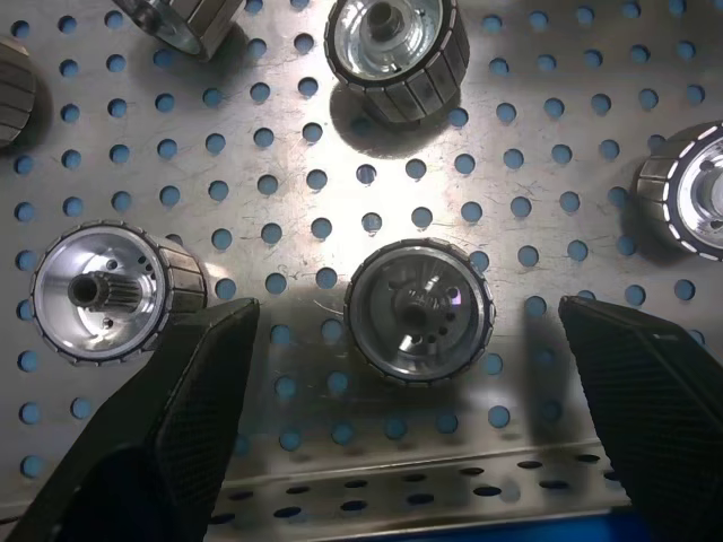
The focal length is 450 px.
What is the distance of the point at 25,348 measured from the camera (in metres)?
0.127

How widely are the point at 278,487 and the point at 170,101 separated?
0.381 ft

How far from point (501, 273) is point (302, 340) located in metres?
0.057

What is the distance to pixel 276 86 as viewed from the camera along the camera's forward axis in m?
0.132

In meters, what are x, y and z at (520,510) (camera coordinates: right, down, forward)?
(0.034, 0.052, 0.096)

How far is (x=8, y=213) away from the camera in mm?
132

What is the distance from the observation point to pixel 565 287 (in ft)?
0.389

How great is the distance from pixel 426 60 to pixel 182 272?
81mm

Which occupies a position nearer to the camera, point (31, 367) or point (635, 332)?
point (635, 332)

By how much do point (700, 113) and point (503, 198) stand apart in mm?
61

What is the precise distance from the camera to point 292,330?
0.401 feet

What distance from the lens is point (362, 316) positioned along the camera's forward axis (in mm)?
111

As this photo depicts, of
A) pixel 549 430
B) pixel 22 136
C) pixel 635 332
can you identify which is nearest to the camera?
pixel 635 332

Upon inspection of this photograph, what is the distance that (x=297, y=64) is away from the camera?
13.3 cm

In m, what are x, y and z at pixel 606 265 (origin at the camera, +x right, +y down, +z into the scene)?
(0.066, -0.003, 0.119)

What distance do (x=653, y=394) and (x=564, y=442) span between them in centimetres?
5.2

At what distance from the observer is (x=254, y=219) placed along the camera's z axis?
0.128 m

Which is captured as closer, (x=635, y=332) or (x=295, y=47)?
(x=635, y=332)

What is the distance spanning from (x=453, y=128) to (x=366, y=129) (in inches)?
0.98

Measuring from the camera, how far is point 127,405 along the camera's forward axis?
0.204 ft

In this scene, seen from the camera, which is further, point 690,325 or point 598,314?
point 690,325

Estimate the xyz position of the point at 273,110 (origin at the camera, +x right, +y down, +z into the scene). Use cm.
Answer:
(-2.6, -4.9, 13.1)

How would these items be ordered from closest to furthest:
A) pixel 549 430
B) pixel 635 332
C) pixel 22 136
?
pixel 635 332 < pixel 549 430 < pixel 22 136
